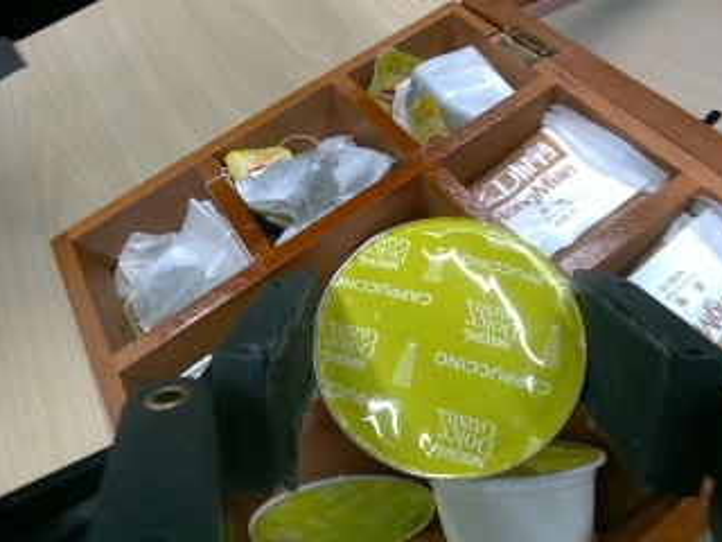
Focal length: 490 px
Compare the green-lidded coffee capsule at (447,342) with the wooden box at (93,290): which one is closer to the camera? green-lidded coffee capsule
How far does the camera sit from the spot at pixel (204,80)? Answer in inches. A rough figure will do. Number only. 12
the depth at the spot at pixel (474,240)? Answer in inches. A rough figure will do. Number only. 3
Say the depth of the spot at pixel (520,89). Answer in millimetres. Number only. 179
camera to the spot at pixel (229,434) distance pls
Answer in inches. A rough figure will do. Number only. 3
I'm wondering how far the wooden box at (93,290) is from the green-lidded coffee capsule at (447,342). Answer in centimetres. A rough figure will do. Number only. 15
